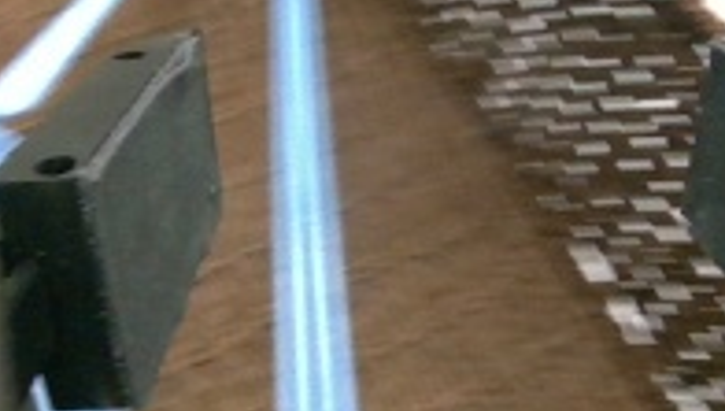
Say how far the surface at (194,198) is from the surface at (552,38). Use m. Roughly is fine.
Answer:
0.17 m.
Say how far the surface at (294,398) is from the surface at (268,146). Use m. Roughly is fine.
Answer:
0.09 m.
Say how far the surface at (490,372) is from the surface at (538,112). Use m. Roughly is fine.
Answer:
0.09 m.
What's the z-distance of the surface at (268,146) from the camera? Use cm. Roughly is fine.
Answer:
29 cm.
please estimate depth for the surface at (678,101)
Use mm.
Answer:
207 mm.
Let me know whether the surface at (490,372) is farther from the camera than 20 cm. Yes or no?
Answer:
Yes.
